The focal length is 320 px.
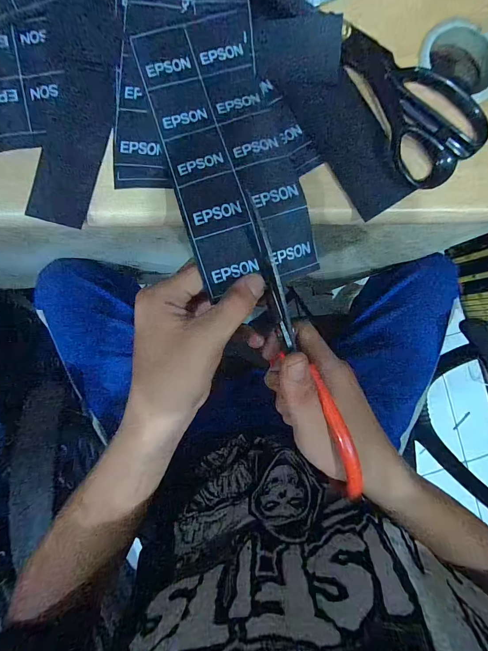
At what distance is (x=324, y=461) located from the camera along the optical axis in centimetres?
20.8

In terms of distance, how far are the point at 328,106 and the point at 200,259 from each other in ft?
0.500

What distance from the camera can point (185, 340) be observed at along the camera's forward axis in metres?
0.195

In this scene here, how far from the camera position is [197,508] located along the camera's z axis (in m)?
0.296

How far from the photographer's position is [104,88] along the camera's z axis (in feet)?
0.736

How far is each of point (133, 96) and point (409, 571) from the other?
0.368 m

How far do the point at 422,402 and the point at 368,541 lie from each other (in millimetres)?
423

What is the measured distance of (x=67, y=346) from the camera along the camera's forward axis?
1.567 ft

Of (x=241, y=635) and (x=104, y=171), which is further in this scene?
(x=104, y=171)

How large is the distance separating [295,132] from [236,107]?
0.046m

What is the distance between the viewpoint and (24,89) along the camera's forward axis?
0.219 metres

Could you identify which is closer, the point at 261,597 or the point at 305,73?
the point at 261,597

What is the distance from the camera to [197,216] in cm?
21.0

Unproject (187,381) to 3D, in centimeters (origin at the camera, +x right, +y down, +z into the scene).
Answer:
(-3.3, 3.2, 19.2)

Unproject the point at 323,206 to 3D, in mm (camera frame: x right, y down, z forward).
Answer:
(60, -89, 237)

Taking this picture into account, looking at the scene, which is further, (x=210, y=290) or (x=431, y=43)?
(x=431, y=43)

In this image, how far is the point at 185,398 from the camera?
199 millimetres

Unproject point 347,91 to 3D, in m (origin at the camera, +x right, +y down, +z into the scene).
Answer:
(0.078, -0.176, 0.233)

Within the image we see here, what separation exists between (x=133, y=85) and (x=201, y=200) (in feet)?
0.336

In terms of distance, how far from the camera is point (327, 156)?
233 millimetres

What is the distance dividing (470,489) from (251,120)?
0.579 metres
